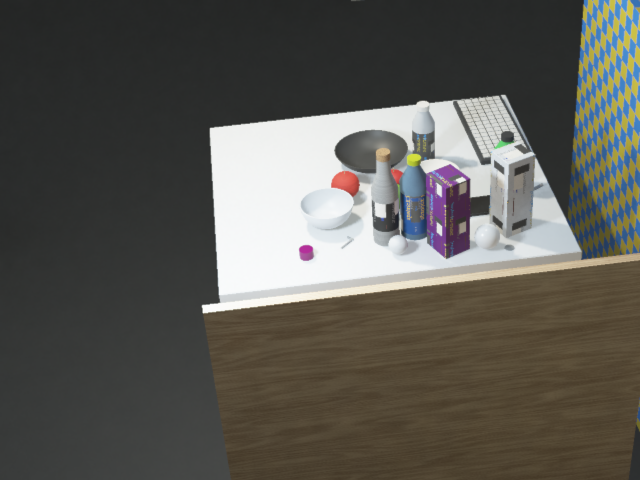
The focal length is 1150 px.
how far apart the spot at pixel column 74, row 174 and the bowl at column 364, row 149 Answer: 5.0 ft.
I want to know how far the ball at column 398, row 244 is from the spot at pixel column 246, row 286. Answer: 1.1 ft.
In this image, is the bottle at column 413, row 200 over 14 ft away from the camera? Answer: No.
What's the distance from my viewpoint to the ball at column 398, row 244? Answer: 8.2 ft.
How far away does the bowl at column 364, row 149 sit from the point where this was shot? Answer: 9.4 ft.
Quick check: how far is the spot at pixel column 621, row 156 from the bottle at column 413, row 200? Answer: 2.0 ft.
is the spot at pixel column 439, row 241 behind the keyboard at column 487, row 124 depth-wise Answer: No.
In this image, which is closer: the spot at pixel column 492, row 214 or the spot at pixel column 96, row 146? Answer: The spot at pixel column 492, row 214.
